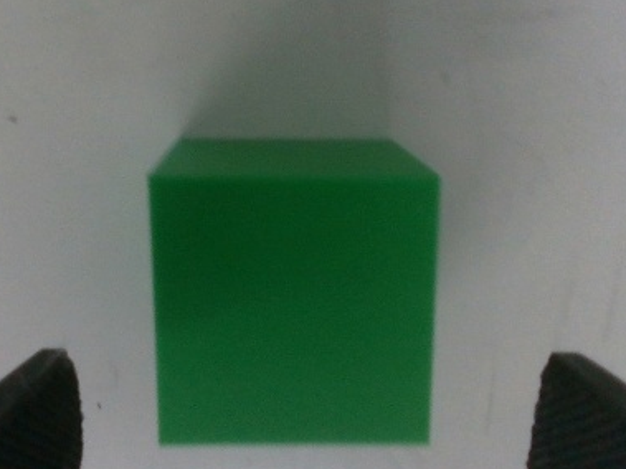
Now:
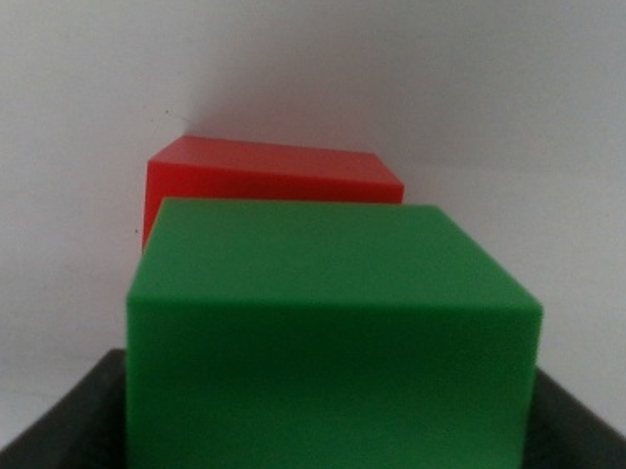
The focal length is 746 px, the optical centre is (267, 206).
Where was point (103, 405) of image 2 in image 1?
on the gripper
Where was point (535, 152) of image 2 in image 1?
out of view
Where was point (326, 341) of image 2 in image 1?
moved
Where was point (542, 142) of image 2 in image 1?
out of view
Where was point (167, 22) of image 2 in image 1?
out of view
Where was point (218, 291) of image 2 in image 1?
moved
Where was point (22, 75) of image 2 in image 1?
out of view
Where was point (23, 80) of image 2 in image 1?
out of view
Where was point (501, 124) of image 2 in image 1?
out of view
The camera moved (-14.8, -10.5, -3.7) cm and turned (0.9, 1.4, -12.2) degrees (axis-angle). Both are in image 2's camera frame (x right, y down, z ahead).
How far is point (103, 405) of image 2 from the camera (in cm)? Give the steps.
In image 1: it moves with the camera, so can't triangulate
Depth ≈ 9.5 cm
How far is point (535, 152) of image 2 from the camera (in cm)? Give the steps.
In image 1: out of view, so can't triangulate
Depth ≈ 18.8 cm
